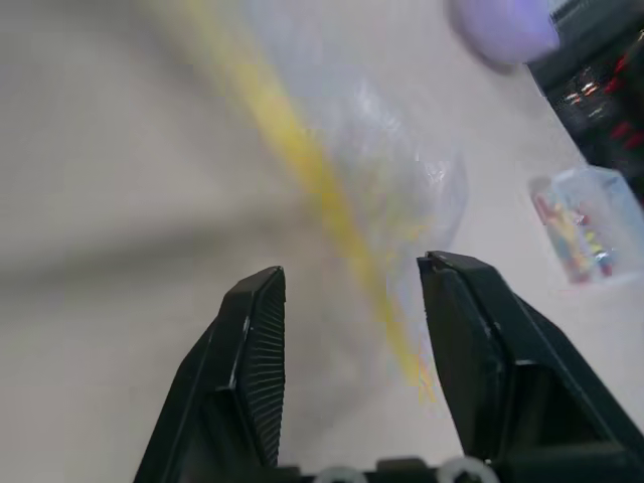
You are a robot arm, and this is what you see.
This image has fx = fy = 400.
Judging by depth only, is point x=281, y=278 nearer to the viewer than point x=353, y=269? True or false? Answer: true
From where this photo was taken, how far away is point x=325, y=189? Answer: Point x=325, y=189 sits about 20.1 centimetres away.
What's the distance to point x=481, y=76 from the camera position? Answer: The depth is 40.1 centimetres.
